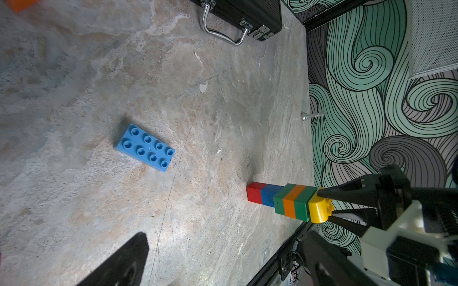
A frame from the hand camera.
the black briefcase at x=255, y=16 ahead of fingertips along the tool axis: 0.331 meters.
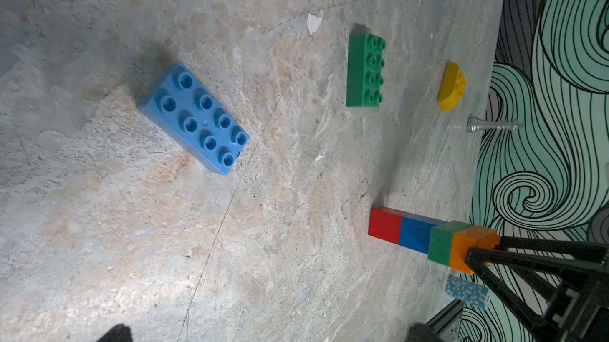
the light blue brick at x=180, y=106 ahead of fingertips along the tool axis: 0.098 meters.
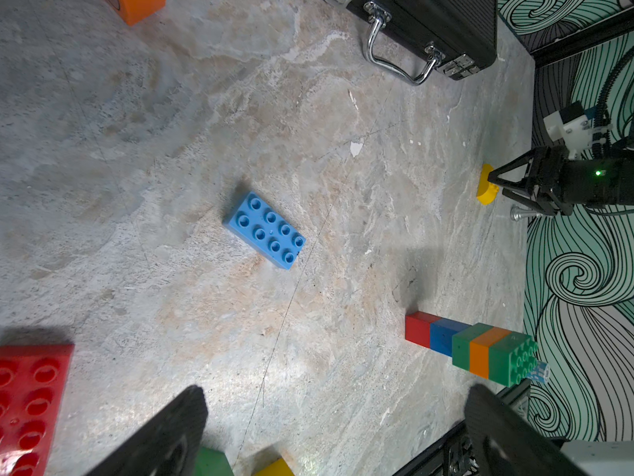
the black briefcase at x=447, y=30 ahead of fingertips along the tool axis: 0.319 meters.
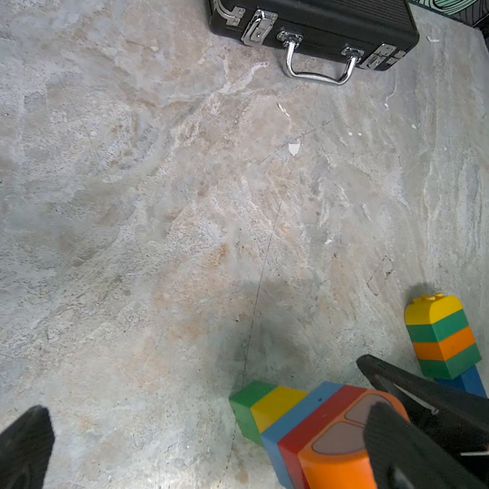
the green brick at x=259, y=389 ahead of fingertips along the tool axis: 0.123 meters.
